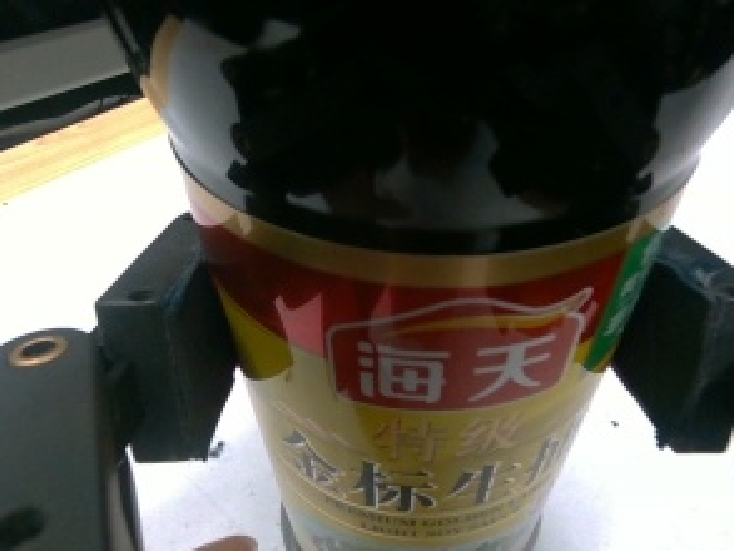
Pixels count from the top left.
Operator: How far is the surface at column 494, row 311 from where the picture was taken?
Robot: 5.3 cm
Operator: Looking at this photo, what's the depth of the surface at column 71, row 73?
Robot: 148.9 cm
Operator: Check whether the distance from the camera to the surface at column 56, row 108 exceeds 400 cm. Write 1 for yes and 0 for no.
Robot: 0
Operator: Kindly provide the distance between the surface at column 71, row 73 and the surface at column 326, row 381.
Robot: 172.4 cm
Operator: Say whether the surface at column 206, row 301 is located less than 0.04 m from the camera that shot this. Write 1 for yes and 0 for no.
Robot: 0
